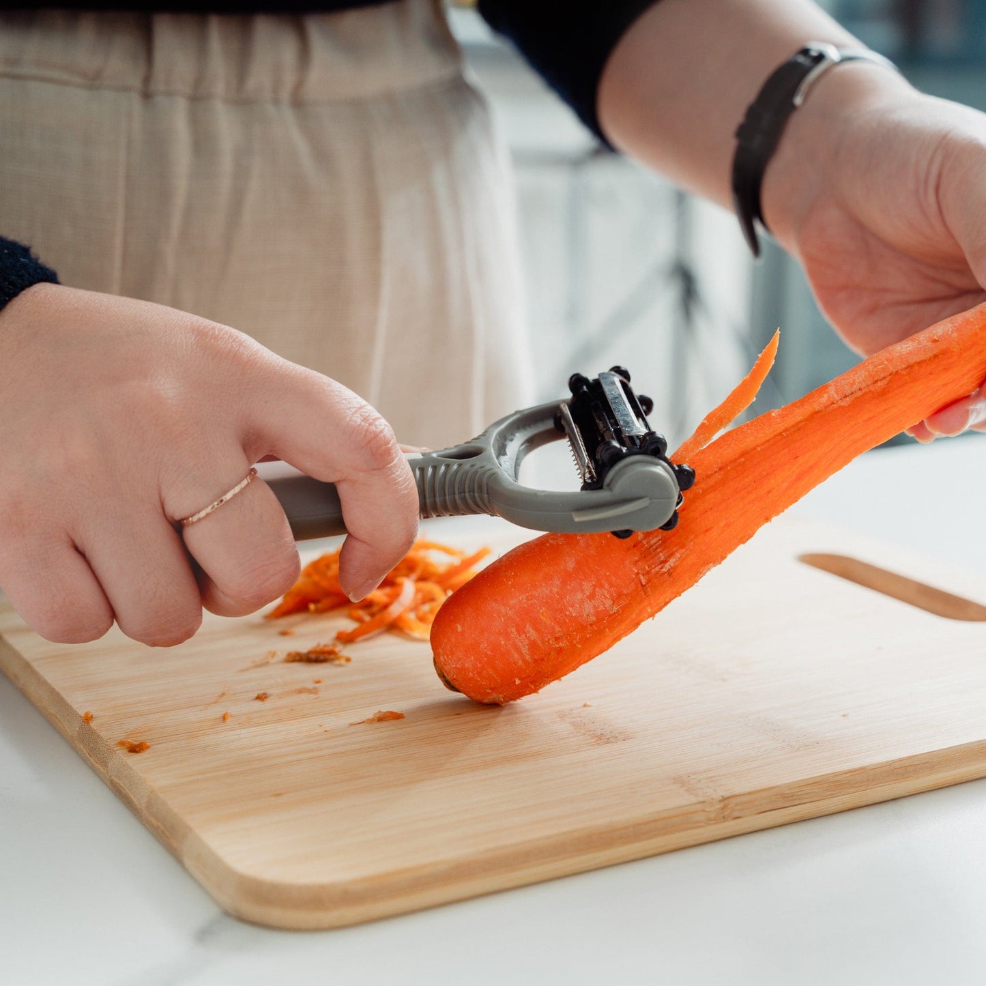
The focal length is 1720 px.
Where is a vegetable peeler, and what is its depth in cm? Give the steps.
Pixel: (501, 452)
Edge pixels: (282, 503), (693, 470)
Size in the image = sqrt((693 - 282)^2 + (503 - 470)^2) = 412 px
Actual size ≈ 9.8 cm
Distance from the camera = focal length * actual size / size in the image = 1720 * 9.8 / 412 = 40.9 cm
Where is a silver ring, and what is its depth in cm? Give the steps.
Pixel: (220, 500)
Edge pixels: (183, 527), (255, 474)
Size in the image = sqrt((255 - 183)^2 + (527 - 474)^2) = 89 px
Actual size ≈ 2.0 cm
Distance from the camera = focal length * actual size / size in the image = 1720 * 2.0 / 89 = 38.7 cm
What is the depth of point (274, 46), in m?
0.603
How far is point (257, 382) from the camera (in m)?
0.386
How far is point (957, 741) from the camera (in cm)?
41.1
